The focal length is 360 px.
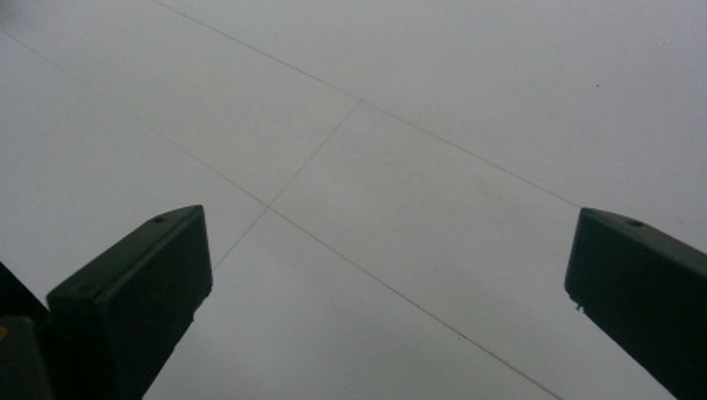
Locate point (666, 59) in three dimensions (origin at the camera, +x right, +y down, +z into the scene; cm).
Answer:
(20.7, -9.3, 23.7)

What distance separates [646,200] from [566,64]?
0.104 meters

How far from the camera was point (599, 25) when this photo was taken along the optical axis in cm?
25.4

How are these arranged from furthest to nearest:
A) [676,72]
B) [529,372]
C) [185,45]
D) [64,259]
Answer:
[185,45], [676,72], [64,259], [529,372]

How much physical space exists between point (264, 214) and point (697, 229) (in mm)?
229

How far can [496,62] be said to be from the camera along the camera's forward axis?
0.805ft

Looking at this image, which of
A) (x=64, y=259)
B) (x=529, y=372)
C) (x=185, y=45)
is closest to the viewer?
(x=529, y=372)

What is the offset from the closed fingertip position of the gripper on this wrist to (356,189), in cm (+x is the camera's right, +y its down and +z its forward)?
(-0.7, -1.5, 9.7)

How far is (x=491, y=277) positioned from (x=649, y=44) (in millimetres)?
205

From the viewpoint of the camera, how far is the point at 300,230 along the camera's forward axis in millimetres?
200

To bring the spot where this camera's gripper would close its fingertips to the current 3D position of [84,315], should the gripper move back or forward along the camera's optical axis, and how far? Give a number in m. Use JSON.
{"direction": "back", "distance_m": 0.057}

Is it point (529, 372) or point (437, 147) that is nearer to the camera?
point (529, 372)

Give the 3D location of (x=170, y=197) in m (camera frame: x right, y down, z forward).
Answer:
(-0.108, -0.002, 0.215)

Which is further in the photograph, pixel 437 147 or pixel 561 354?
pixel 437 147

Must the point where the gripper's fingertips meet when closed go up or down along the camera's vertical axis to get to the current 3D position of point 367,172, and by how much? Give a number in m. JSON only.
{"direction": "up", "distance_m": 0.025}

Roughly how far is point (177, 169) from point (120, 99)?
0.268 feet

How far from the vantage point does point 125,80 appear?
0.262 meters

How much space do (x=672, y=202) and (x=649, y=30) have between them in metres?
0.135

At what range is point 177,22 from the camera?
287 millimetres

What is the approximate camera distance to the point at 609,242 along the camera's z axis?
0.078 metres

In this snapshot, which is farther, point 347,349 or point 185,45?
point 185,45

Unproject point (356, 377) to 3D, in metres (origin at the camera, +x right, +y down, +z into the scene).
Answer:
(0.002, 0.081, 0.166)

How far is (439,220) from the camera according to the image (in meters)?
0.197

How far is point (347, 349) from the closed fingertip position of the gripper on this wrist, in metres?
0.087

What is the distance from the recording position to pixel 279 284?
187 mm

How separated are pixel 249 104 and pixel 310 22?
87 mm

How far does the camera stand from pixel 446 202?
0.661 ft
